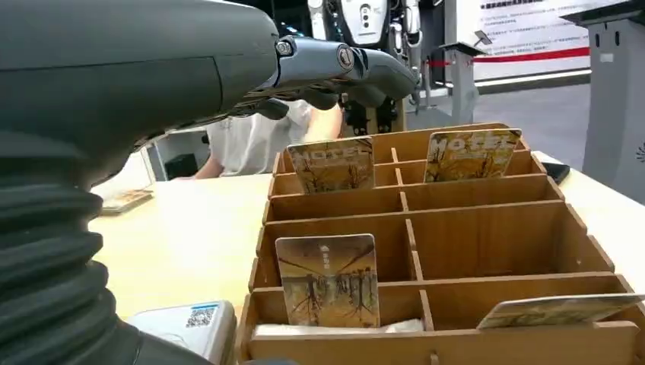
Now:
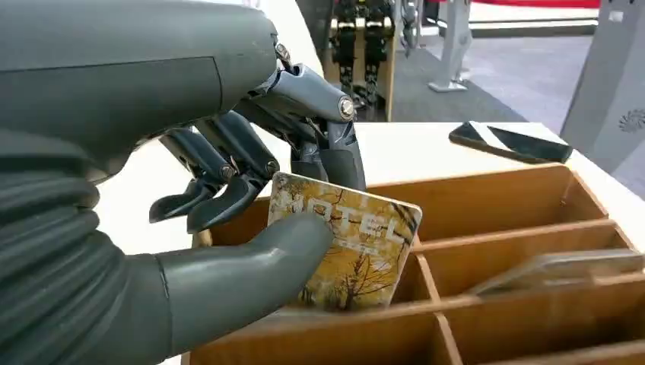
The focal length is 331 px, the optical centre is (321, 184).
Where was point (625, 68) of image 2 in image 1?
[627, 103]
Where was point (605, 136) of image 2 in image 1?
[624, 169]
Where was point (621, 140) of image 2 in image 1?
[642, 171]
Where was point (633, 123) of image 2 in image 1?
out of view
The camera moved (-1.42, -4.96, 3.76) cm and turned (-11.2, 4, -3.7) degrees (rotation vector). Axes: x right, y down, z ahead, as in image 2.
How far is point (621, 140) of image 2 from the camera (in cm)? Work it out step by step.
In image 1: (642, 171)
Lens distortion: small
Without the rotation = (642, 171) rotated by (11.2, -4, 3.7) degrees = (608, 127)
Parallax in x = 608 - 621 = -13 px
Pixels from centre = 608 - 321 = 287 px
Depth = (focal length * move right - pixels from centre * move ahead) / parallax = (331 * (-1.42) - 287 * 3.76) / (-13) = (-470.02 - 1079.12) / (-13) = -1549.14 / (-13) = 119.2 cm
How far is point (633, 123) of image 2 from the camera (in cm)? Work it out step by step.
In image 1: out of view, so can't triangulate
Estimated depth ≈ 116.0 cm
